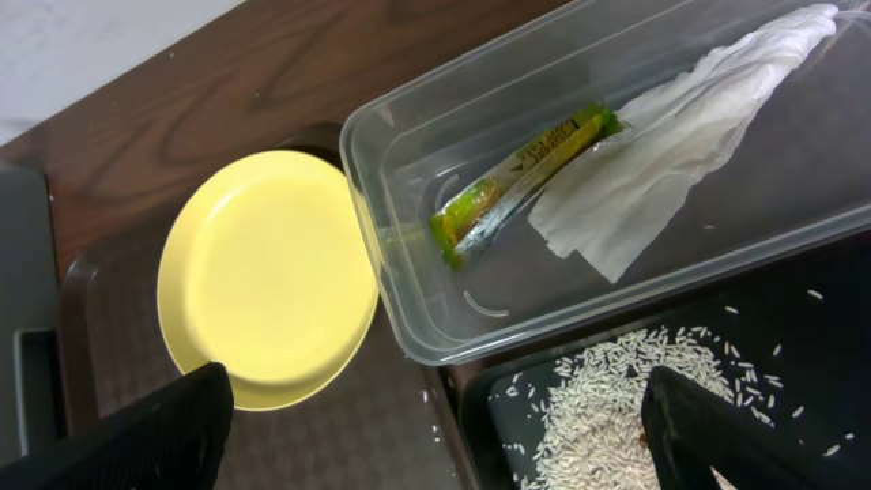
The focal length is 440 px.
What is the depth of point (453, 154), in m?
0.284
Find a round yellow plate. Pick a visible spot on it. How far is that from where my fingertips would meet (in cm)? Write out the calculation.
Where the fingertips would meet: at (430, 404), depth ~ 9.5 cm
Round yellow plate: at (267, 287), depth ~ 33.2 cm
Forward = object depth - fingertip depth = 33.2 - 9.5 = 23.7 cm
Right of the fingertips ~ -12.3 cm
Down from the fingertips ~ -0.1 cm
Straight-line distance = sqrt(forward**2 + right**2 + down**2) = sqrt(23.7**2 + (-12.3)**2 + (-0.1)**2) = 26.7 cm
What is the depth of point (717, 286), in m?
0.251
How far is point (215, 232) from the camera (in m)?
0.352
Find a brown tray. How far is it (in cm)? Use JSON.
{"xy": [351, 440], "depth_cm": 29.5}
